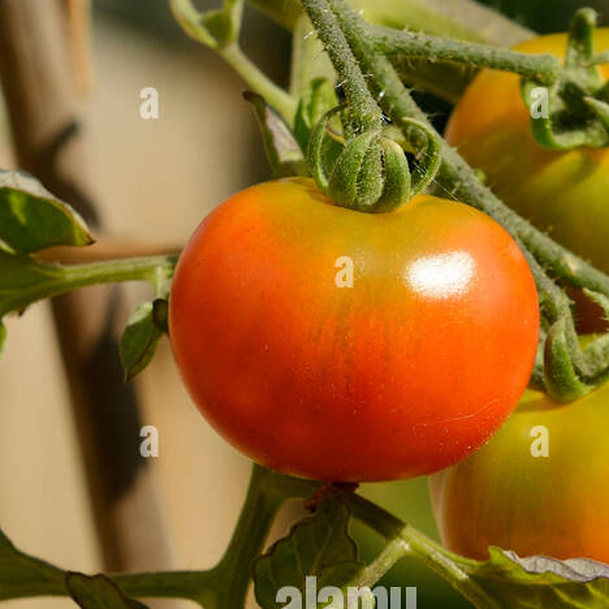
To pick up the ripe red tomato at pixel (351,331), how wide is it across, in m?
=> 0.056 m
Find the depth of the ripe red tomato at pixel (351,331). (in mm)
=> 395 mm
